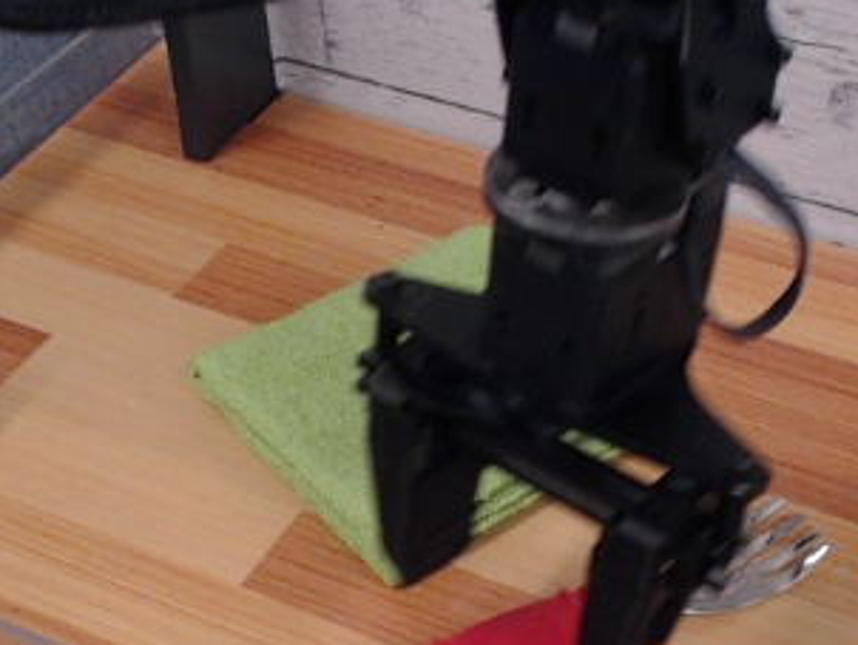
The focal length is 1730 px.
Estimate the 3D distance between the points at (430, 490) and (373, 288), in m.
0.048
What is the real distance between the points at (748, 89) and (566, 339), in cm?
5.9
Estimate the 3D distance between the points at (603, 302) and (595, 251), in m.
0.014
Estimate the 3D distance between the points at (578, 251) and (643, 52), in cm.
4.2
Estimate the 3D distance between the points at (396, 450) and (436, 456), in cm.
1.1
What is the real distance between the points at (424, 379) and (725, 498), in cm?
7.5
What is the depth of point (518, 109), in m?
0.321
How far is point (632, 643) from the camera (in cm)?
36.3
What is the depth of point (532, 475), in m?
0.371
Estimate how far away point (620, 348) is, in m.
0.346
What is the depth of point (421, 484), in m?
0.387
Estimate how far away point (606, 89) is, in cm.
30.8
